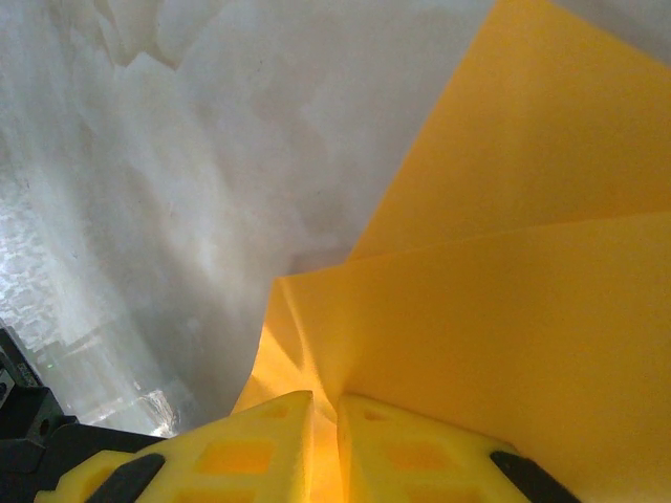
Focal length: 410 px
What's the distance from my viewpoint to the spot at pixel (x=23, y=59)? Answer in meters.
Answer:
I'd estimate 0.168 meters.
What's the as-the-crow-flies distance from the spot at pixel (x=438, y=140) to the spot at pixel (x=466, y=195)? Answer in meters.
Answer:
Roughly 0.009 meters.
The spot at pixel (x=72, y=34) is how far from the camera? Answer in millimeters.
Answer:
Depth: 132 millimeters.
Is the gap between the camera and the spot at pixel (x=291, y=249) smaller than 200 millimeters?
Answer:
yes
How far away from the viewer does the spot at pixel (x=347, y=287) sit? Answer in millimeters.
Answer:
About 81 millimeters.
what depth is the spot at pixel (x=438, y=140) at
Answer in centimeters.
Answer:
Maybe 6.1 centimeters.
